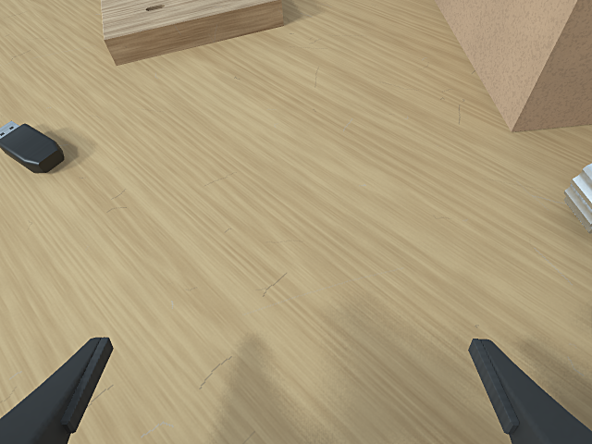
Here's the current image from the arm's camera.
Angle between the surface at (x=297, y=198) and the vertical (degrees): 90 degrees
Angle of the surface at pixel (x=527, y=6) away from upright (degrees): 0 degrees
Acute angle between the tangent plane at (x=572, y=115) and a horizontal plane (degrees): 90 degrees
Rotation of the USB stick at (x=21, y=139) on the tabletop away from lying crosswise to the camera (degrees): 35 degrees
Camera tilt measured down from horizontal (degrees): 55 degrees
